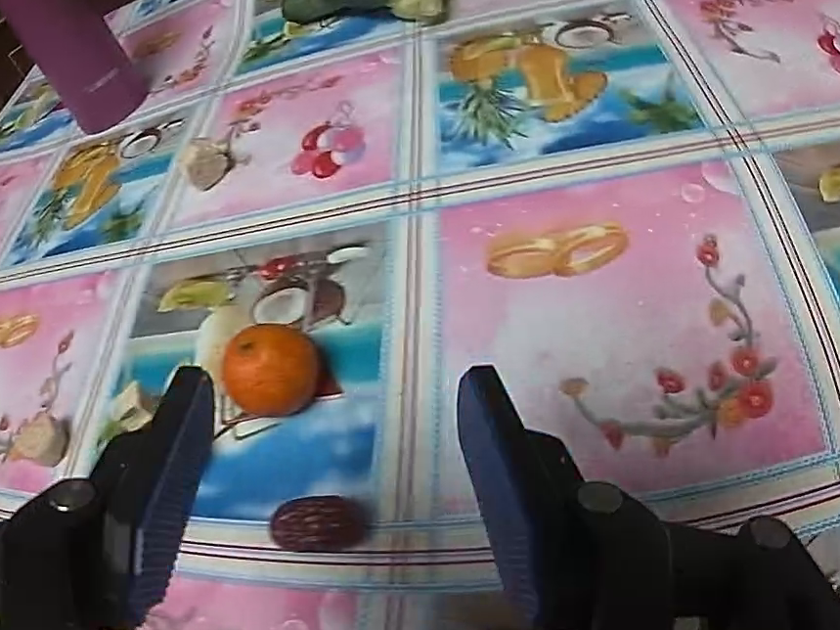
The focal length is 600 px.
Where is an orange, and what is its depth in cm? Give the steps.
Location: (271, 366)
Edge pixels: (221, 370), (320, 370)
Size in the image = 320 - 221 = 99 px
True size ~ 3.3 cm
Distance from the camera = focal length * true size / size in the image = 600 * 3.3 / 99 = 20.0 cm
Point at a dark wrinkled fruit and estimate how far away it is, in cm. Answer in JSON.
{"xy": [315, 525], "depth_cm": 16.1}
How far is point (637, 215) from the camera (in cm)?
20.8
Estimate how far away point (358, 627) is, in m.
0.15
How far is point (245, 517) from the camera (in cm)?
18.5
